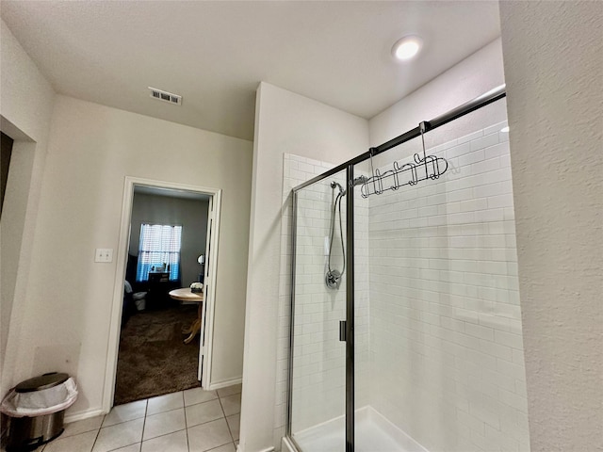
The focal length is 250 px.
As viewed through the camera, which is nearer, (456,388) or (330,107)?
(456,388)

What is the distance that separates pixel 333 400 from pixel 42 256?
2405 millimetres

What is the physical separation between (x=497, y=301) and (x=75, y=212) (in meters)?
3.04

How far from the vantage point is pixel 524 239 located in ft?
1.40

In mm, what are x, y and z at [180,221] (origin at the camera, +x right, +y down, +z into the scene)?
(-2982, -104, 6250)

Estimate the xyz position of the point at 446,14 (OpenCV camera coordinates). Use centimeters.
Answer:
(79, -115, 138)

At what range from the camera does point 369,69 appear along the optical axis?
70.1 inches

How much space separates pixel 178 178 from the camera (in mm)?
2486

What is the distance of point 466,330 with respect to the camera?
1.52 meters

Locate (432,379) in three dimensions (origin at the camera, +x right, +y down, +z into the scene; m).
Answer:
(0.87, 1.01, 1.67)

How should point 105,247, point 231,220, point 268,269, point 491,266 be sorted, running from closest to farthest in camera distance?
point 491,266, point 268,269, point 105,247, point 231,220

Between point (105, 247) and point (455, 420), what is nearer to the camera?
point (455, 420)

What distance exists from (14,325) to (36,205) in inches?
34.1

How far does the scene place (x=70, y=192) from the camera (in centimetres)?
206

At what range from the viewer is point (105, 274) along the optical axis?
2125mm

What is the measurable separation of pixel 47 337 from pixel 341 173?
2513mm

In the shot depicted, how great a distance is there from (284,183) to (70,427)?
2415 millimetres

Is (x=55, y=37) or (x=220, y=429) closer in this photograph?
(x=55, y=37)

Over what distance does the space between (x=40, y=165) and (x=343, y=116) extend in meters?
2.46

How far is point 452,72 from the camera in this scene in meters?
1.76

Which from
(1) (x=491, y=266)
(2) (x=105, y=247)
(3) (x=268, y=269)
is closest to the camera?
(1) (x=491, y=266)

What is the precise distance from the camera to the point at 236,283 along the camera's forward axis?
2668 millimetres

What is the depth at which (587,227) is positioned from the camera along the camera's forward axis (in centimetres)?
35
